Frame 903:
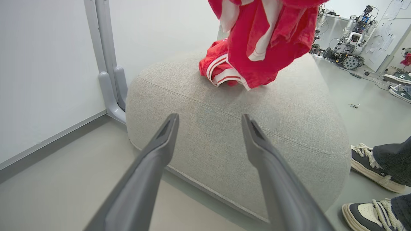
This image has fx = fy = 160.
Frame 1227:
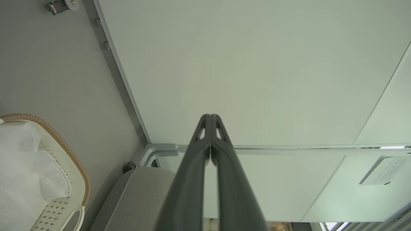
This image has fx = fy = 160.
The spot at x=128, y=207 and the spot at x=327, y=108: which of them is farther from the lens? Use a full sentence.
Given the spot at x=128, y=207 and the spot at x=327, y=108, the farther one from the lens is the spot at x=327, y=108.
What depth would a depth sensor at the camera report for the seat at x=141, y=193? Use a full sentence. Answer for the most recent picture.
From the lens, the seat at x=141, y=193 is about 602 mm away.
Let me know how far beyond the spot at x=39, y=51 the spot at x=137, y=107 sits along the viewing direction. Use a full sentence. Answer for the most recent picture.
Relative to the camera, the spot at x=137, y=107 is deeper than the spot at x=39, y=51 by 370 mm.
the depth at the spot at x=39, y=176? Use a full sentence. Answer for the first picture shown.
The estimated depth of the spot at x=39, y=176 from the camera is 447 mm.
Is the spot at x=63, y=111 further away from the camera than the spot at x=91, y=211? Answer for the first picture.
yes
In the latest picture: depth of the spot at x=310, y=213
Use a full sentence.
Relative to the camera, the spot at x=310, y=213 sits at a depth of 1284 mm.
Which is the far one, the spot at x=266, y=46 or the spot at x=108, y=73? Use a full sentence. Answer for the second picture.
Measured from the camera, the farther of the spot at x=266, y=46 and the spot at x=108, y=73 is the spot at x=108, y=73.
